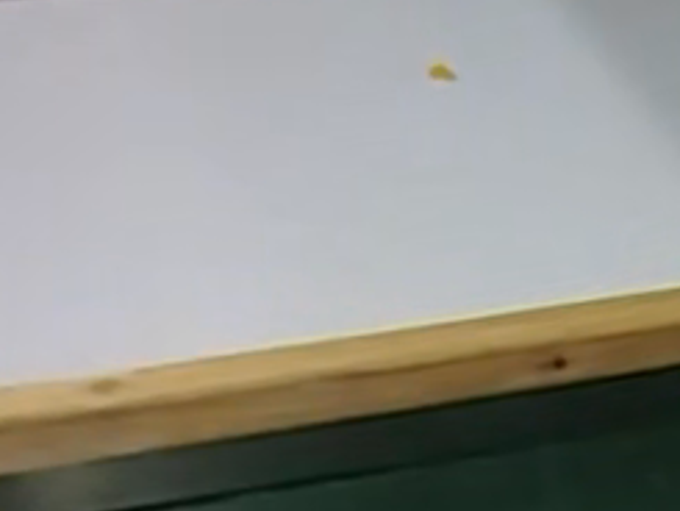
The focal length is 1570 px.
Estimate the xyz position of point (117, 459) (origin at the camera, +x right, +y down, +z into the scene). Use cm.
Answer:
(-7.1, 6.5, 50.2)

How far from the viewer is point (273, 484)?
52.0cm

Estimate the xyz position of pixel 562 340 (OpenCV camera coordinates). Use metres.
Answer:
(0.071, 0.027, 0.519)

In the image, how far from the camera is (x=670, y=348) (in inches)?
20.83

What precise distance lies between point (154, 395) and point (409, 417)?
3.32 inches

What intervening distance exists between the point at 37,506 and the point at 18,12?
1.053 feet

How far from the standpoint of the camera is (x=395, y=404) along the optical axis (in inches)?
20.32

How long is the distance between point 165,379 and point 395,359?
7.5 cm

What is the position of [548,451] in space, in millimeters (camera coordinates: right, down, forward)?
(68, 64, 531)

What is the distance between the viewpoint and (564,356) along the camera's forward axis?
522 millimetres

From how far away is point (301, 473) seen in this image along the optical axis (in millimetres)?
520

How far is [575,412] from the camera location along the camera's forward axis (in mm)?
531

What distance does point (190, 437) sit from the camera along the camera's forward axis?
1.650 ft

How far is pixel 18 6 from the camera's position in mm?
746

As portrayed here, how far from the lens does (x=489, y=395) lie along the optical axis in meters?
0.523
